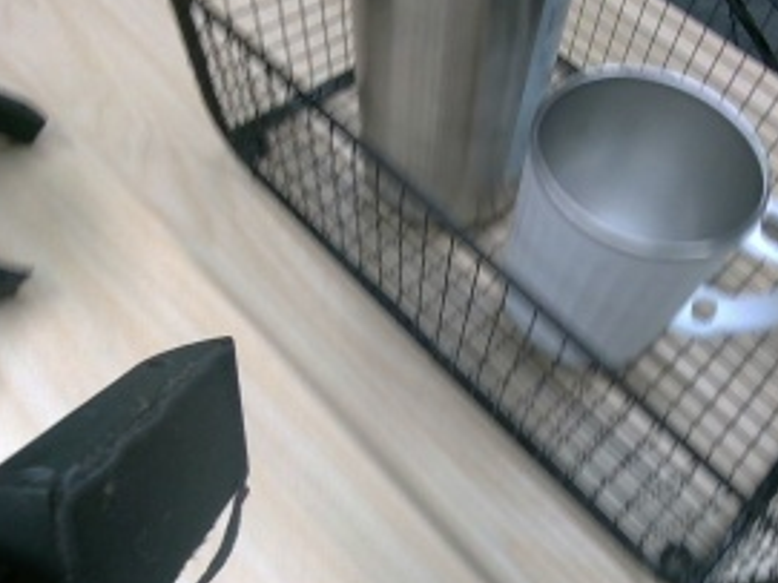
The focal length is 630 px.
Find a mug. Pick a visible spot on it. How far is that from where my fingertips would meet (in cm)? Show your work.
Where the fingertips would meet: at (533, 352), depth ≈ 11.2 cm
Mug: at (661, 122), depth ≈ 24.9 cm
Forward = object depth - fingertip depth = 24.9 - 11.2 = 13.7 cm
Right of the fingertips ≈ 6.2 cm
Down from the fingertips ≈ -8.4 cm
Distance = √(forward² + right² + down²) = √(13.7² + 6.2² + (-8.4)²) = 17.2 cm
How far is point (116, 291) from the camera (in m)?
0.291
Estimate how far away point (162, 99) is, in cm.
35.2
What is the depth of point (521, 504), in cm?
26.5
